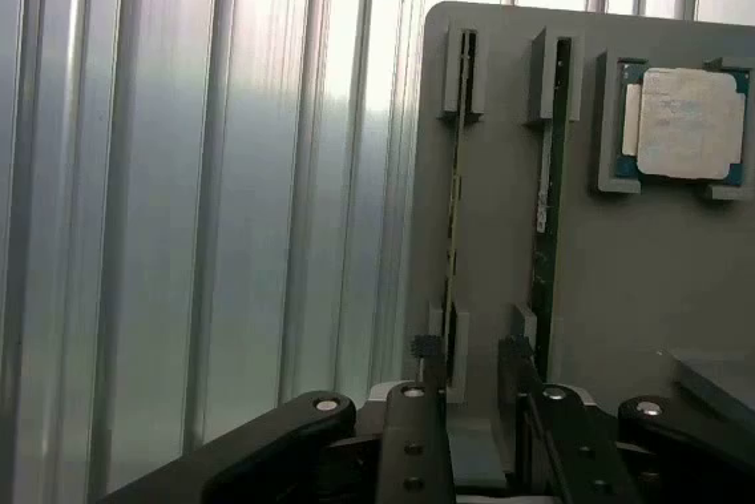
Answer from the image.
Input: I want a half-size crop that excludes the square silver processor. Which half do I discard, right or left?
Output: right
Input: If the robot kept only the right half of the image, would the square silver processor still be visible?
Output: yes
